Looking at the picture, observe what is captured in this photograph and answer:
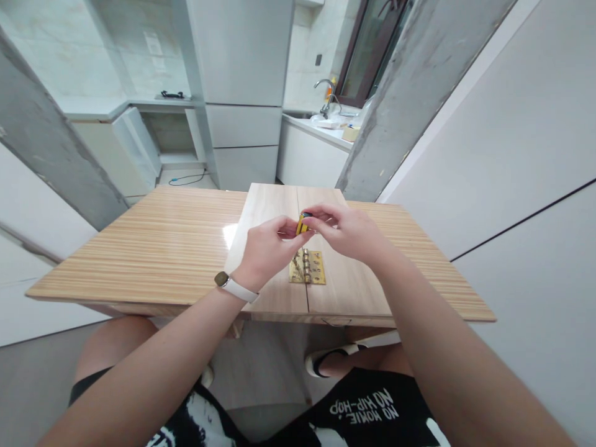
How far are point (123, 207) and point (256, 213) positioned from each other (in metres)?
0.471

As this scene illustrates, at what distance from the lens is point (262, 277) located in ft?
0.863

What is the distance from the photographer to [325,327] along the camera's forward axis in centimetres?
100.1

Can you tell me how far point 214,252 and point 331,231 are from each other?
295mm

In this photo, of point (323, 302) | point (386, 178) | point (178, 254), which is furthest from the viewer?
point (386, 178)

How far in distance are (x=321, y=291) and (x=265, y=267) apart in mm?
175

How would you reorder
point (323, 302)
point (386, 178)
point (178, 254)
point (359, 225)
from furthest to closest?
point (386, 178) → point (178, 254) → point (323, 302) → point (359, 225)

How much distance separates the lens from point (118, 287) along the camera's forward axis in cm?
34.6

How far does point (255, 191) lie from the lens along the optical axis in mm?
654

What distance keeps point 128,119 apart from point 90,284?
5.784 ft

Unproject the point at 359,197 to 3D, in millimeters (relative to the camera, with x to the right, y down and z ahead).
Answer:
(283, -158, 917)

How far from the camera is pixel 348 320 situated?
45.9 centimetres

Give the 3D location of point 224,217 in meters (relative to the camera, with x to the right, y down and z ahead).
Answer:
(-0.202, -0.021, 0.519)

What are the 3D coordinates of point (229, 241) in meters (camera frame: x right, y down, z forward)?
(-0.167, 0.058, 0.462)

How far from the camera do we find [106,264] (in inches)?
14.89

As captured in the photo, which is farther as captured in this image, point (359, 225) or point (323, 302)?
point (323, 302)

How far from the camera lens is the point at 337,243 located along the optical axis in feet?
0.880

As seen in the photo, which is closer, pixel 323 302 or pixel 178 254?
pixel 323 302

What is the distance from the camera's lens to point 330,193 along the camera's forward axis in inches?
27.71

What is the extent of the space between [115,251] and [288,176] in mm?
1555

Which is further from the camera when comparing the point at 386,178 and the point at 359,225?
the point at 386,178

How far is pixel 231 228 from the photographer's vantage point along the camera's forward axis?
49.0 cm

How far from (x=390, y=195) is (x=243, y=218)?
23.09 inches
